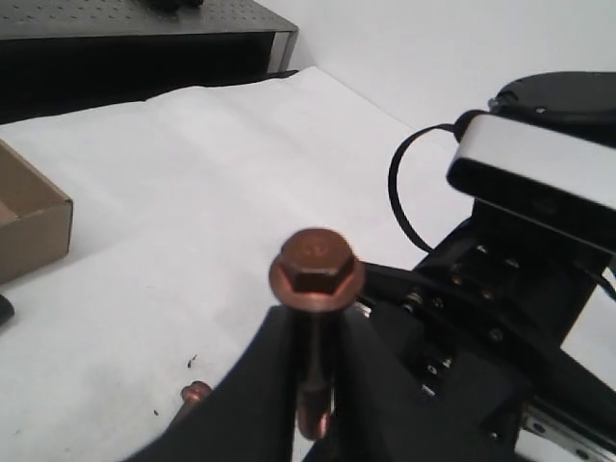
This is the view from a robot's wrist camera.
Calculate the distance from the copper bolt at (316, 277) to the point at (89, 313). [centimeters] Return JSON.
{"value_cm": 27.5}

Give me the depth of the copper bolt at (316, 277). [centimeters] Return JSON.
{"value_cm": 9.0}

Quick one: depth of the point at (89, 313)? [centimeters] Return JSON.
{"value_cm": 31.6}

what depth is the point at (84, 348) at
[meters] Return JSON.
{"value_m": 0.295}

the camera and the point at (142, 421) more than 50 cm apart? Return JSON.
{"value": false}

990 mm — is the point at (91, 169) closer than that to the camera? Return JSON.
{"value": true}

